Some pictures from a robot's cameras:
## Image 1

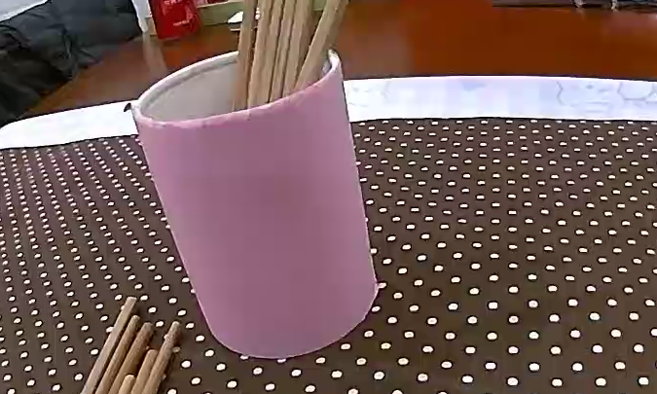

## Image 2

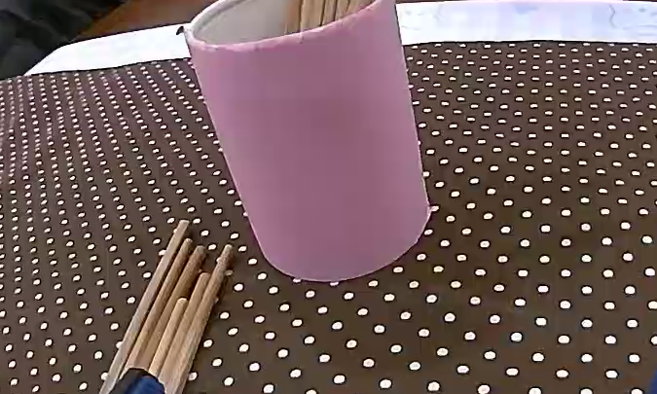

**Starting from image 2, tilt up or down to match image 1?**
Up

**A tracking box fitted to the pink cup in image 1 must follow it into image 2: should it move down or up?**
Up

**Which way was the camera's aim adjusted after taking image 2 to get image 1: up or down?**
Up

